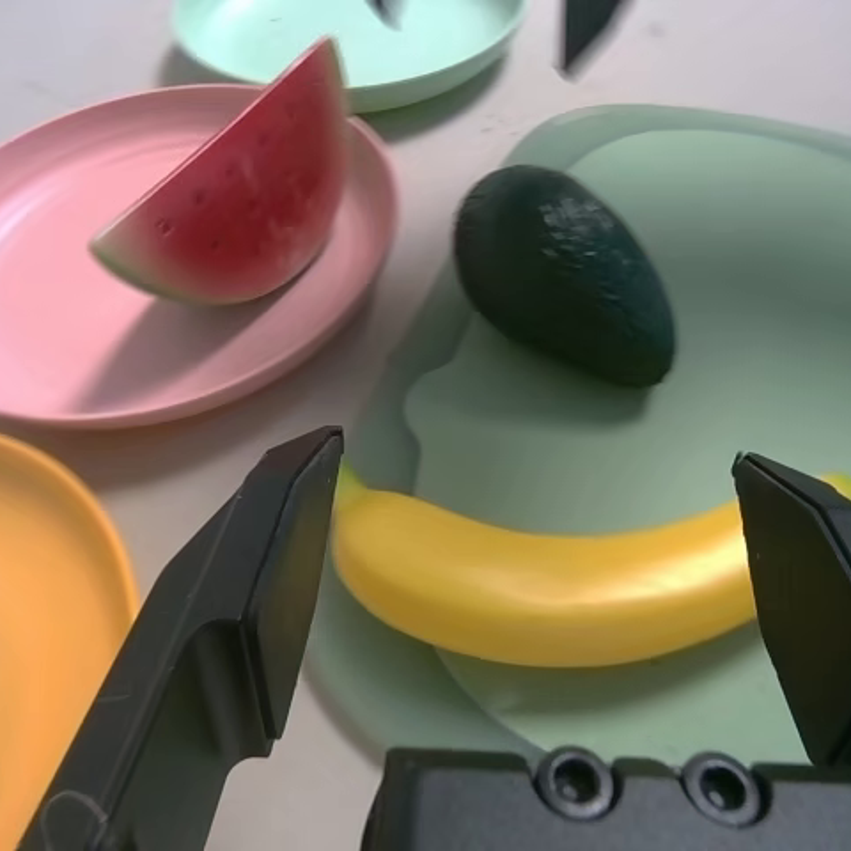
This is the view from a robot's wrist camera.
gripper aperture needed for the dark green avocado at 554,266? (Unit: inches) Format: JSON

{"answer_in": 2.1}

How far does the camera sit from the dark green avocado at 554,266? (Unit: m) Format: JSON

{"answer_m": 0.229}

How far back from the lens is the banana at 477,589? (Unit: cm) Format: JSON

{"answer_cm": 18.0}

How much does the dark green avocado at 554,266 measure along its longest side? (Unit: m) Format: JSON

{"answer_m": 0.089}

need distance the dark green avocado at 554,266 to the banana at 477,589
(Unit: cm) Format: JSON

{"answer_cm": 10.9}

